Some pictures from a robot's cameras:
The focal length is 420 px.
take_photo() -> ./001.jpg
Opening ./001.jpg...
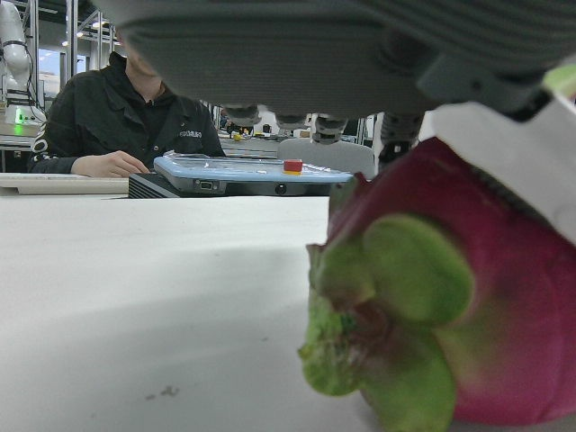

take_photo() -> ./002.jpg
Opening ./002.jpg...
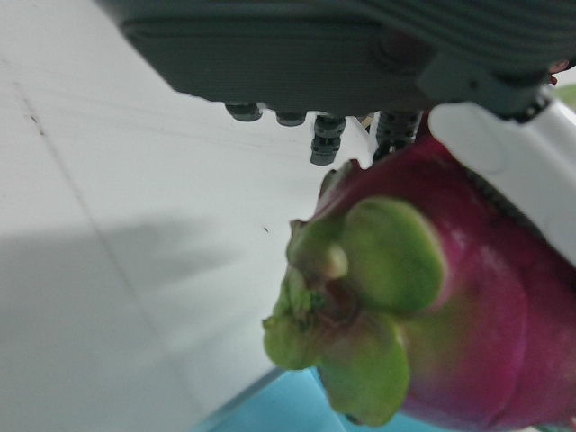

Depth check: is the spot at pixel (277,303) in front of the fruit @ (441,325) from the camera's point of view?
No.
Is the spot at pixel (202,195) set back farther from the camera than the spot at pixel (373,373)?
Yes.
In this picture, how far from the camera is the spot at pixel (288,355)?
4.4 inches.
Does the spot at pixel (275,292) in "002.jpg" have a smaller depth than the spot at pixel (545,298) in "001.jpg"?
No.
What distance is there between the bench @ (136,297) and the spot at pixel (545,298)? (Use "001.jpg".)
7.1 inches.
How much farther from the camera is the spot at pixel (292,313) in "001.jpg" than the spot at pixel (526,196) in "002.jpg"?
4.9 inches.
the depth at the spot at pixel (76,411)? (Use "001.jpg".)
5.1 inches.
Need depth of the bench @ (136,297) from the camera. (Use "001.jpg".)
8.3 inches.
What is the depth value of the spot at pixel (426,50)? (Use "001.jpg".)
3.1 inches.
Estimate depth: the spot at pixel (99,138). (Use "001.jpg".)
45.1 inches.
